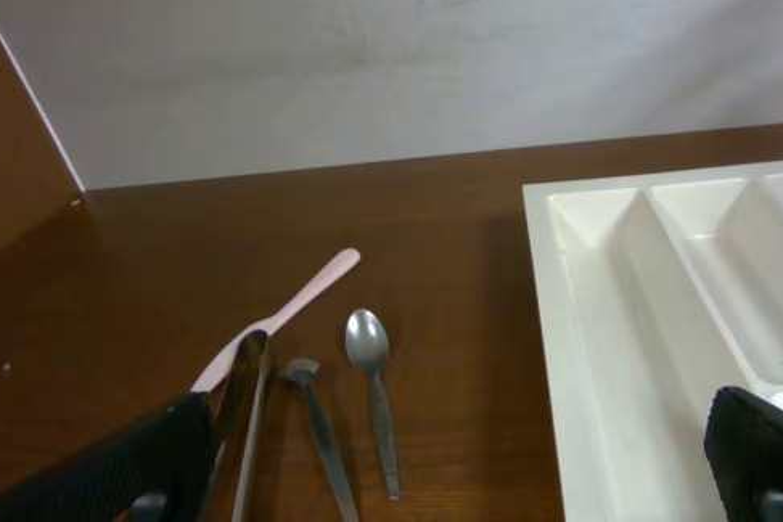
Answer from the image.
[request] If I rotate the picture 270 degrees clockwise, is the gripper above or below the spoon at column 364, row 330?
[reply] Above.
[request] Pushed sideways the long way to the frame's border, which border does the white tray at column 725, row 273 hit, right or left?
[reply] Left.
